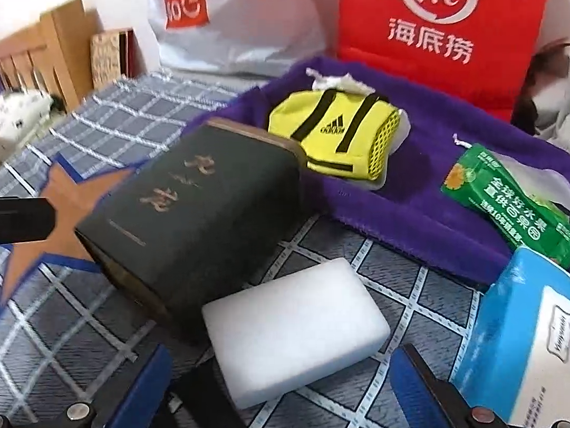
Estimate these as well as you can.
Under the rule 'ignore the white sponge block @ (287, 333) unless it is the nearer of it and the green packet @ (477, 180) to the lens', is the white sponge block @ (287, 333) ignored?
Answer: no
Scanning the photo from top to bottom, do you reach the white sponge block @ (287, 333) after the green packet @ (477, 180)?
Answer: yes
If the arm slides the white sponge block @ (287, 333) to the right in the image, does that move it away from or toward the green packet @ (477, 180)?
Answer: toward
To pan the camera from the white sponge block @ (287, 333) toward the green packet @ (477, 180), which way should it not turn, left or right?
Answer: left
